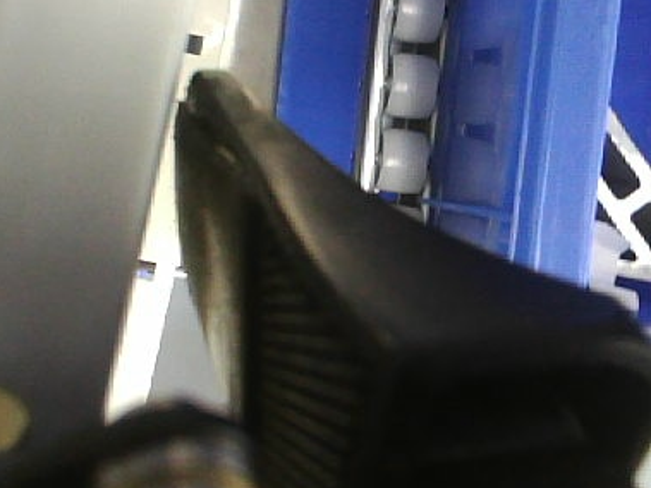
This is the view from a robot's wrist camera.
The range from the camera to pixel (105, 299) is 3.2 inches.
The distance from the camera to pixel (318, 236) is 3.1 inches.
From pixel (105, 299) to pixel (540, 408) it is 1.6 inches.
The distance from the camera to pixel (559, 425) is 2.5 inches.
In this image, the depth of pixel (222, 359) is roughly 4.2 inches.
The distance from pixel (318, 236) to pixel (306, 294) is 0.3 inches.
